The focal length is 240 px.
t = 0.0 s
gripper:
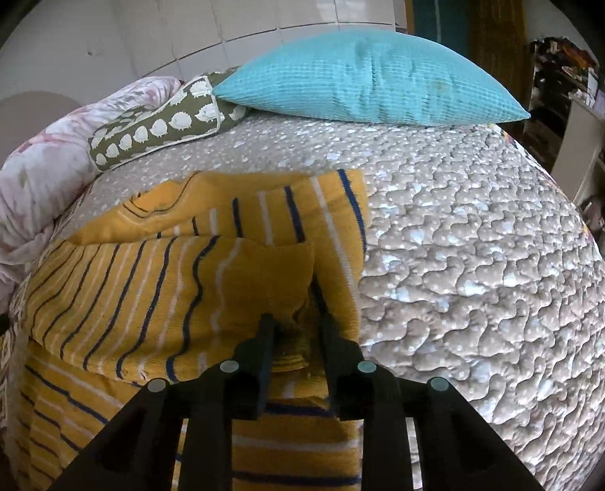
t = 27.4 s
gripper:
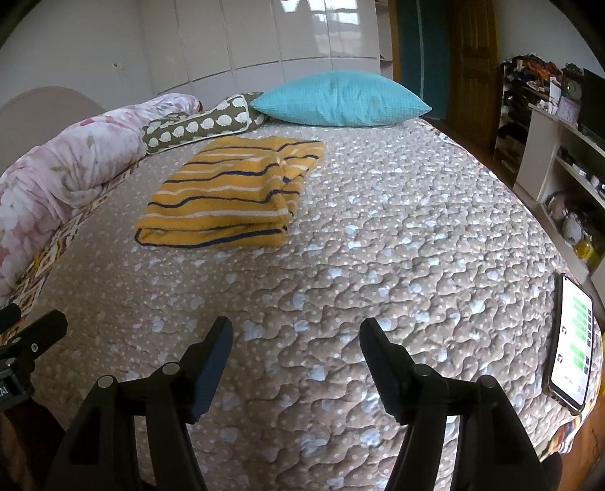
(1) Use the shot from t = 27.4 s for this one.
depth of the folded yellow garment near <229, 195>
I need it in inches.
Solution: 9.8 inches
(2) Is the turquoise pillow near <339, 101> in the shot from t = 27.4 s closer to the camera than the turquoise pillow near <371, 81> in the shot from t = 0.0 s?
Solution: no
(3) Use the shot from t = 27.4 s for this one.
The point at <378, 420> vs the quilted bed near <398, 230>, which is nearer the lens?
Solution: the point at <378, 420>
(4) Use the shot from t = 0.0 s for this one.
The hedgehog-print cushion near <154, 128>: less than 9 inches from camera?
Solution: no
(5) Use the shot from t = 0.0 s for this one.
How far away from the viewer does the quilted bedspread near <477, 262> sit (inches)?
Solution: 5.8 inches
